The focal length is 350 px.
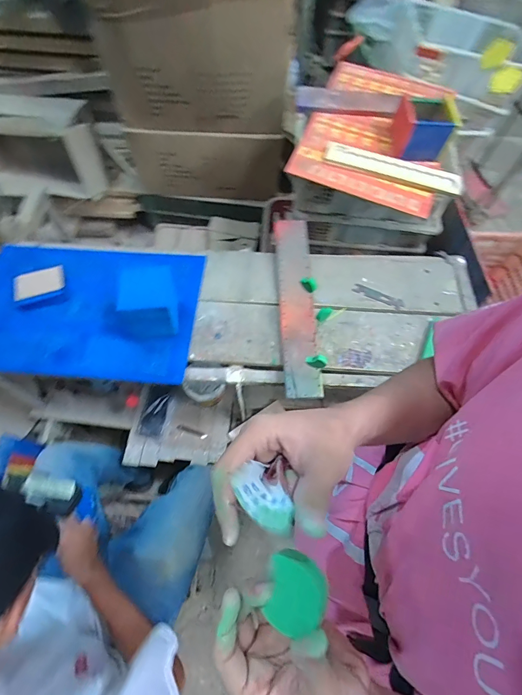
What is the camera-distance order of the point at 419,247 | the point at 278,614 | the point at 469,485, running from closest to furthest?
the point at 278,614
the point at 469,485
the point at 419,247

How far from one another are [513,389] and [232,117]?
1397 mm

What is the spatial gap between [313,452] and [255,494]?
1.91 inches

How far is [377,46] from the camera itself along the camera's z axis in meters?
1.812

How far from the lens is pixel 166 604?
0.743m

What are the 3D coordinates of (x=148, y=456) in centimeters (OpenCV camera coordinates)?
(-35.3, 34.1, 109.9)

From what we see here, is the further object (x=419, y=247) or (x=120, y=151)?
(x=120, y=151)

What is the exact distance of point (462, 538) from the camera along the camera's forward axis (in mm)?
236

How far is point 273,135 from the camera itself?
4.462 feet

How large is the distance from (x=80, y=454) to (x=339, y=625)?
797mm

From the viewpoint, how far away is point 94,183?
1.520 metres

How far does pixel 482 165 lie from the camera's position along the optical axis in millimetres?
2133

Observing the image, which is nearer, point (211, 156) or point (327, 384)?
point (327, 384)

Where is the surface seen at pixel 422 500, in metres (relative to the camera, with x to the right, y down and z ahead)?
(0.137, 0.129, 0.296)

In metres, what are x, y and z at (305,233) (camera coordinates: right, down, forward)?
(0.136, -0.348, 1.069)

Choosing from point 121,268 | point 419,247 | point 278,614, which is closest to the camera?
point 278,614

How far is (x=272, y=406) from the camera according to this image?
115.1 centimetres

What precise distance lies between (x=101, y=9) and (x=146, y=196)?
0.674 metres

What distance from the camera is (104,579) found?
2.230 ft

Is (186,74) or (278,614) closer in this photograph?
(278,614)

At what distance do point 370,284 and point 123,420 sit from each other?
0.880 meters

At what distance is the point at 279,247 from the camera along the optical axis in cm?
100.0

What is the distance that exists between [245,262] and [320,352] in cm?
35.4
